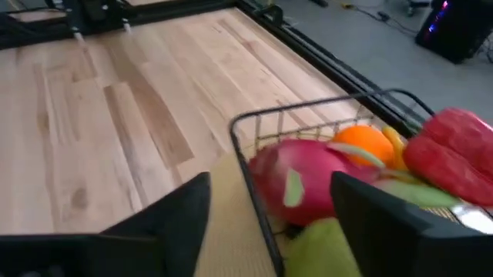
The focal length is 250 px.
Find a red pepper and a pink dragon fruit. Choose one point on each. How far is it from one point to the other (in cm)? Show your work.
Red pepper: at (454, 154), depth ~ 20.5 cm
Pink dragon fruit: at (300, 181), depth ~ 21.7 cm
Gap across the image ~ 12.9 cm
Depth gap = 21.7 - 20.5 = 1.2 cm
Straight-line distance = sqrt(gap across the image**2 + depth gap**2) = sqrt(12.9**2 + 1.2**2) = 13.0 cm
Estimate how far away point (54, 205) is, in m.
0.304
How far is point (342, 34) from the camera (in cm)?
250.7
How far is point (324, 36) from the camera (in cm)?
245.1
